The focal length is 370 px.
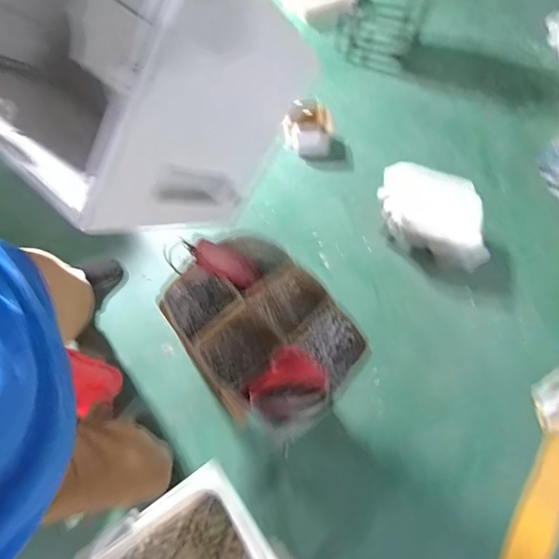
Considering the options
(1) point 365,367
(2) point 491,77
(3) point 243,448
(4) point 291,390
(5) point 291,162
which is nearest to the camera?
(4) point 291,390

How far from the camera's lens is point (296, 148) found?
146.0 cm

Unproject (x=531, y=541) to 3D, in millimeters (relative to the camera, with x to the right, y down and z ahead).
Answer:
(713, 742, 1047)

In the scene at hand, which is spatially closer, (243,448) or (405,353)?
(243,448)

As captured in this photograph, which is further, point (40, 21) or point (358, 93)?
point (358, 93)

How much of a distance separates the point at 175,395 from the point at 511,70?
2.080 meters

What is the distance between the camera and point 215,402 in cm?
113.8

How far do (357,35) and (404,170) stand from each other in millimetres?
876

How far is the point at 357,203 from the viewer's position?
1.407 metres

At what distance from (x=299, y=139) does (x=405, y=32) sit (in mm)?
782

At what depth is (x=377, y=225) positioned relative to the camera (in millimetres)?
1388

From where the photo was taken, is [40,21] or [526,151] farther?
[526,151]

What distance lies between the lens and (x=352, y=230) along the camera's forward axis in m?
1.367

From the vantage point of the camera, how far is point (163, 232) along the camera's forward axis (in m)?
1.284

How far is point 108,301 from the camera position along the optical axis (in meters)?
1.247

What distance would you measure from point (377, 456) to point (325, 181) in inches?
37.63

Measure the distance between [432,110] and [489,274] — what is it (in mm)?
762

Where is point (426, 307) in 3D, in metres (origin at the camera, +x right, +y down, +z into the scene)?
(0.502, 0.095, 1.261)

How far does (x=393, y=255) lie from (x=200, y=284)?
81.1 cm

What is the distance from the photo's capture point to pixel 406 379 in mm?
1170

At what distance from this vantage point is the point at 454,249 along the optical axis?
1.254 m

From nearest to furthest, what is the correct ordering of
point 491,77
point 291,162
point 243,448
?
point 243,448 → point 291,162 → point 491,77

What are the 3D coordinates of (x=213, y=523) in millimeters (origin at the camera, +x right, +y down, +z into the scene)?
(-91, 337, 511)
